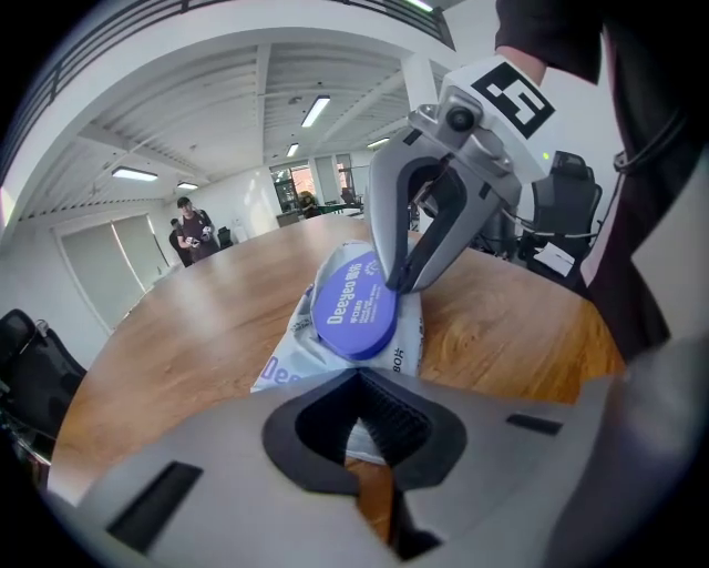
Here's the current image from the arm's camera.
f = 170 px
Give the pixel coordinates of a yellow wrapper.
not in view

What's the camera depth reading for the wet wipes pack?
10.3 centimeters

